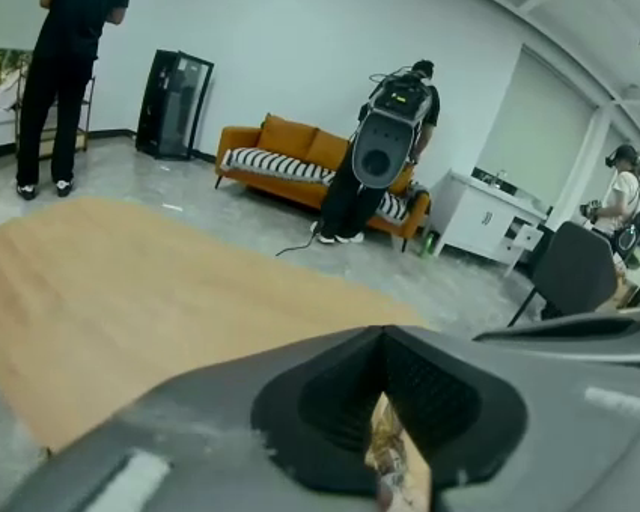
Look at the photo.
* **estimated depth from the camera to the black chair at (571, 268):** 2.1 feet
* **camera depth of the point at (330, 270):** 4.5 feet
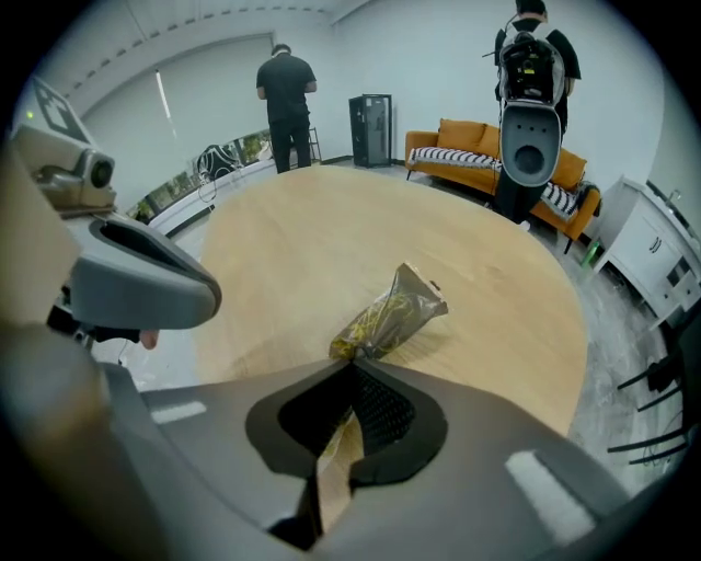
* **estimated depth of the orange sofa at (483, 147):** 3.4 feet
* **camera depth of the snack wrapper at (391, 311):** 0.4 feet
